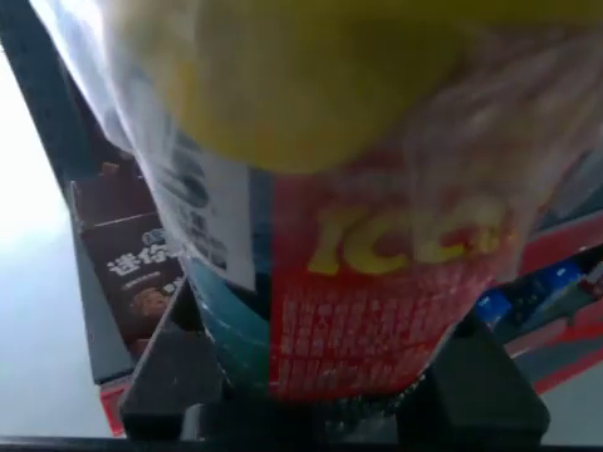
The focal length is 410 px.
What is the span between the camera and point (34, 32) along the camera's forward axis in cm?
35.1

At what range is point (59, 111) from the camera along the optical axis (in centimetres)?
39.2

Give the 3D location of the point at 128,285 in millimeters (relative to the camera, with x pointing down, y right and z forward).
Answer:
(37, -109, 254)

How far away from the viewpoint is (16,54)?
359 mm

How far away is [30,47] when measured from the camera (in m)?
0.36

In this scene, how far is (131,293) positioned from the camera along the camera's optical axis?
0.26 m

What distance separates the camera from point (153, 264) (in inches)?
9.78

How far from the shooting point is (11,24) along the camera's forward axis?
0.34 metres

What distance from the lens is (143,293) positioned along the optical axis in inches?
10.26

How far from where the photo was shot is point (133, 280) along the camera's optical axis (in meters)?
0.25
